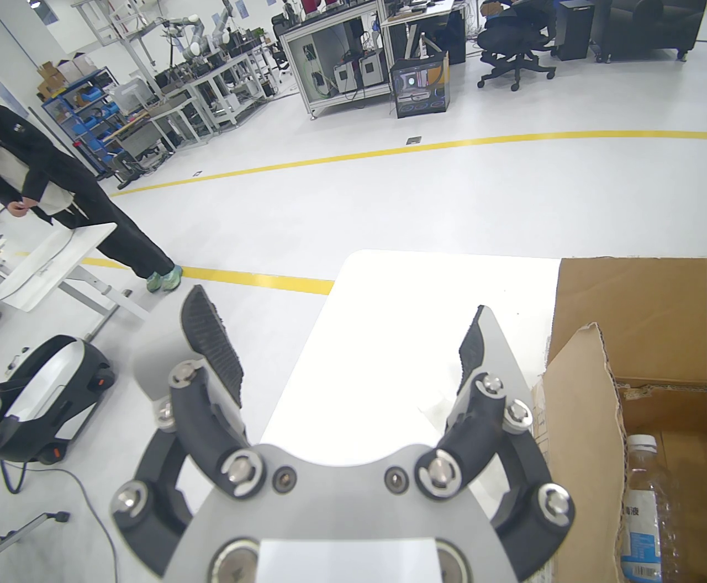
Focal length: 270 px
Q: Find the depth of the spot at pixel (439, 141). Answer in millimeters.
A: Approx. 2054 mm
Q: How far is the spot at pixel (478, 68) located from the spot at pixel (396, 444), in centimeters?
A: Approx. 389.2 cm
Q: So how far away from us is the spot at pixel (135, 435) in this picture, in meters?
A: Approx. 1.241 m
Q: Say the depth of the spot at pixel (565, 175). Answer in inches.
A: Approx. 57.9 in
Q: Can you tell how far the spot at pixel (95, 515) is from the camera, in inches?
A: Approx. 41.2 in
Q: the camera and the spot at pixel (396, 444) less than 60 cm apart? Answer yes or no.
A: Yes
